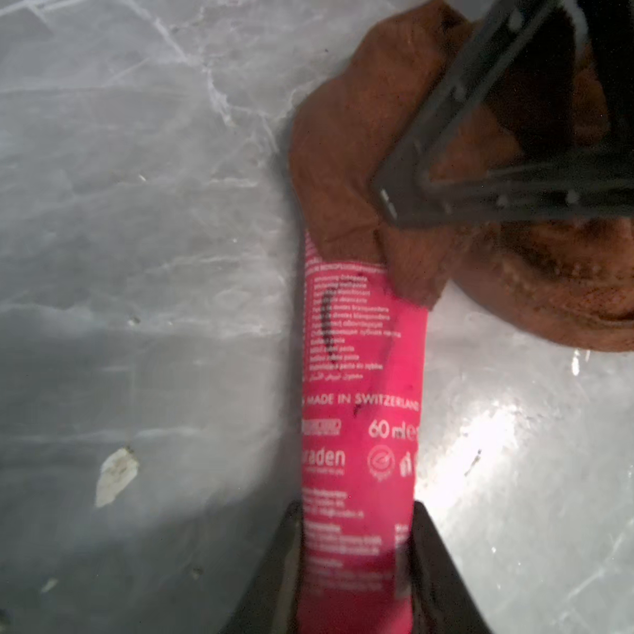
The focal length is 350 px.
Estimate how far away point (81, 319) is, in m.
0.097
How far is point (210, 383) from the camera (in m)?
0.100
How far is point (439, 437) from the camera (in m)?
0.110
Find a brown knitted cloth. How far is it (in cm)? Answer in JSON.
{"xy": [612, 286], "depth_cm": 11.7}
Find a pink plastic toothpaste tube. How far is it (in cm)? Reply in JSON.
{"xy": [360, 418], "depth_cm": 8.9}
